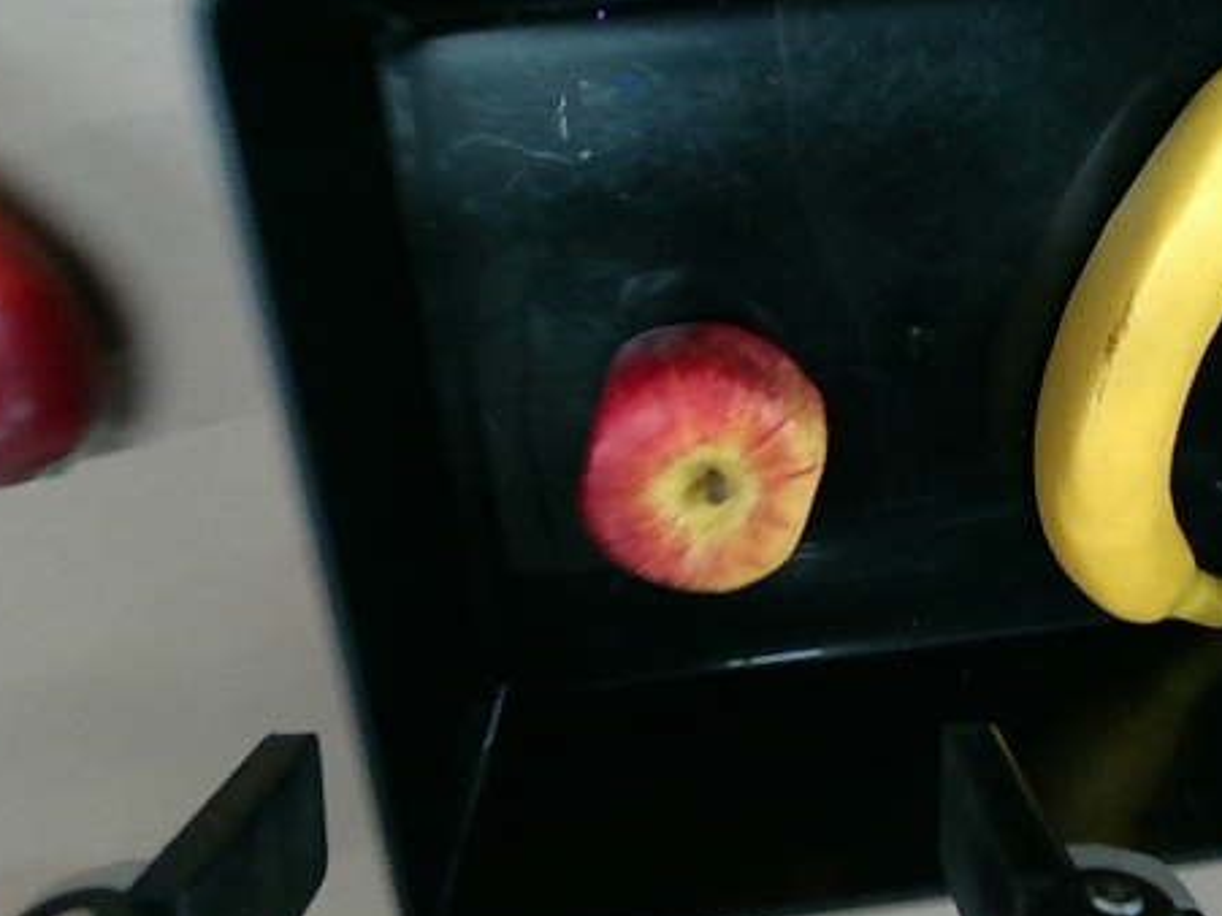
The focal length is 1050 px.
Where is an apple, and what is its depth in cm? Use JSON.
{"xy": [711, 424], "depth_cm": 26.6}
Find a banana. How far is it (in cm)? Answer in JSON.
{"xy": [1217, 188], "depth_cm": 28.6}
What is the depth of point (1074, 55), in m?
0.31
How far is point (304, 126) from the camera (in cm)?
24.1
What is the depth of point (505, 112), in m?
0.30
